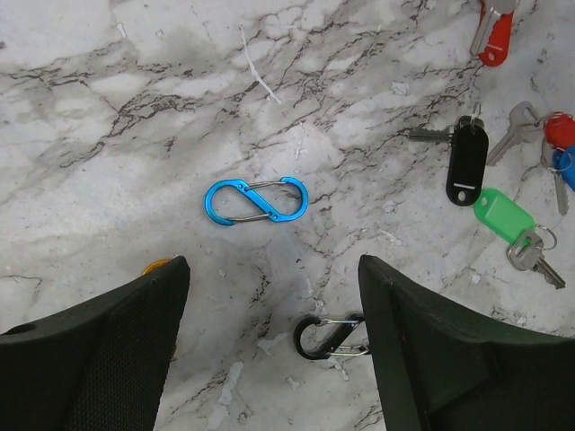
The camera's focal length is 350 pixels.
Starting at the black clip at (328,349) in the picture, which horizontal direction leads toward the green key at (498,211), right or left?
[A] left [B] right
B
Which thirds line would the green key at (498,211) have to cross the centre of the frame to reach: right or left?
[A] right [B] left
B
